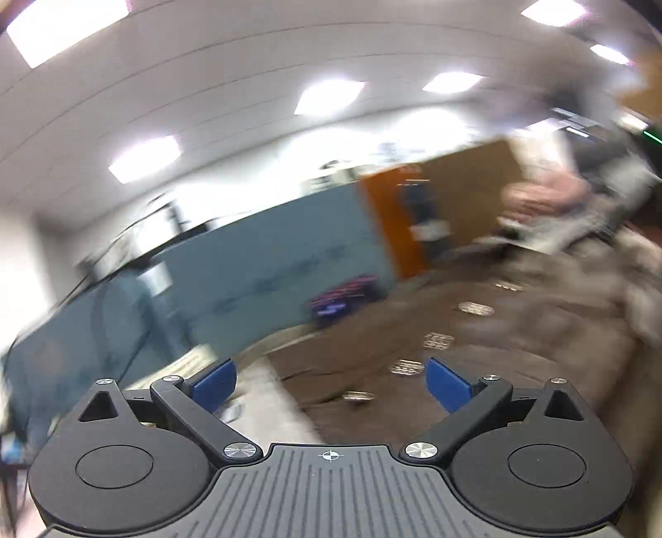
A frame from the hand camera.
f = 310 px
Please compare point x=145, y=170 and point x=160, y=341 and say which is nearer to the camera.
point x=160, y=341
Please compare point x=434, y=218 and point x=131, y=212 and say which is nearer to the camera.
point x=434, y=218
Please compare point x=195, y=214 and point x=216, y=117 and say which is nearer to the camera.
point x=216, y=117
